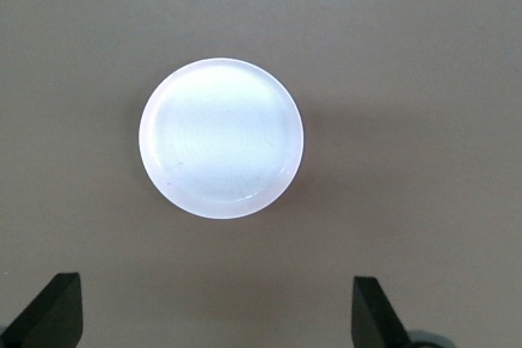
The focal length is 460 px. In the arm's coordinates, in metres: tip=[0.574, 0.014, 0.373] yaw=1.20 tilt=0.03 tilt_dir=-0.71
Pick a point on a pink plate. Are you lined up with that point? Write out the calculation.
Pink plate: at (221, 136)
Spot straight below the gripper: (242, 123)
Error right in the image ≈ -0.025 m
Error up in the image ≈ -0.015 m
Image right, in the arm's axes = (cos(yaw), sin(yaw)) = (cos(1.20), sin(1.20)) = (0.362, 0.932)
Image up, in the arm's axes = (-sin(yaw), cos(yaw)) = (-0.932, 0.362)
Move = error right × image right + error up × image up = -0.025 × (0.362, 0.932) + (-0.015) × (-0.932, 0.362) = (0.005, -0.029) m
Goal = tip + move = (0.574, 0.014) + (0.005, -0.029) = (0.579, -0.015) m
Length of the move = √(0.005² + (-0.029)²) = 0.029 m
Lined up (within 0.02 m)? 0.029 ≥ 0.02, so no
